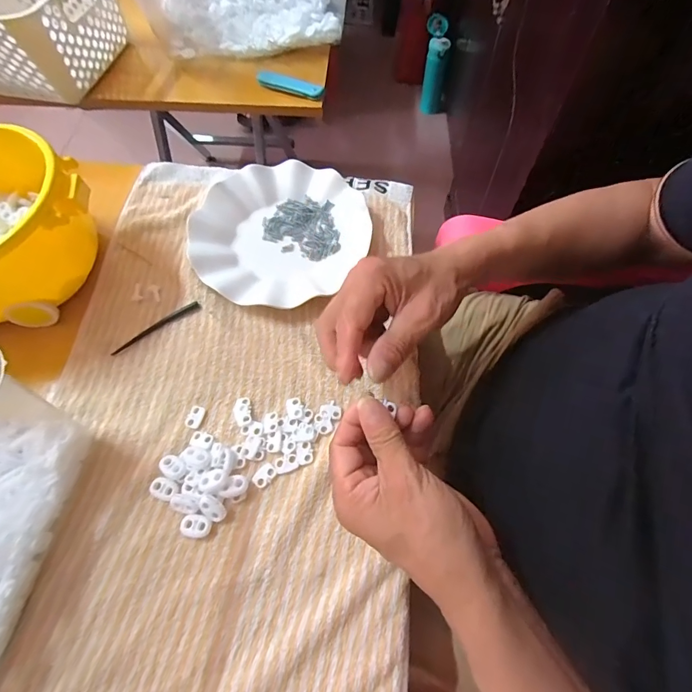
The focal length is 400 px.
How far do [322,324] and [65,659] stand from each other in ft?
0.92

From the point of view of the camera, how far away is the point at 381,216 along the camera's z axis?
435 mm

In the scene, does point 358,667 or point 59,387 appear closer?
point 358,667

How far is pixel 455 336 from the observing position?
1.391 feet

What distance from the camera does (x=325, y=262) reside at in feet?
1.34

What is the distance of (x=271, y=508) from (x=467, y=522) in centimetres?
15.3

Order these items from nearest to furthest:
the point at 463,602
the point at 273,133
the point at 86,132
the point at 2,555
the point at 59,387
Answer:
the point at 463,602, the point at 2,555, the point at 59,387, the point at 86,132, the point at 273,133

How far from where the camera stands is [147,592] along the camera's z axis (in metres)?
0.30

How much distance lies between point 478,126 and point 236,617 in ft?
4.57

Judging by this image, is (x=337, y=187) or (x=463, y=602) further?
(x=337, y=187)

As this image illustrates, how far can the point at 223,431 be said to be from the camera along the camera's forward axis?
0.35 m

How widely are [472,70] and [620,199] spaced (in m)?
1.03

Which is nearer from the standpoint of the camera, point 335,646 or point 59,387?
point 335,646

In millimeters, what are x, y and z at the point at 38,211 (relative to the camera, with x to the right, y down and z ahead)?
(-244, -108, 319)

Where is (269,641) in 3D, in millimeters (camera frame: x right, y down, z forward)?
(-51, 197, 288)

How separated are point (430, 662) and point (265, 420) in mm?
227

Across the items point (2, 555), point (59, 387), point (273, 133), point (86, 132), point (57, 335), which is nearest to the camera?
point (2, 555)

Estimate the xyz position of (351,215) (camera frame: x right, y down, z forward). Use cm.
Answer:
(0.6, -14.1, 41.5)

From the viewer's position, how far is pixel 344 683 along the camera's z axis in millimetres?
278

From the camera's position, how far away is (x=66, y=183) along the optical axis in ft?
1.13

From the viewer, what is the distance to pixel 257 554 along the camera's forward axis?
1.014 feet

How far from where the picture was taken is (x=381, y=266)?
271 millimetres

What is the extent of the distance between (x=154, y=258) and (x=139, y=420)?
0.17 meters
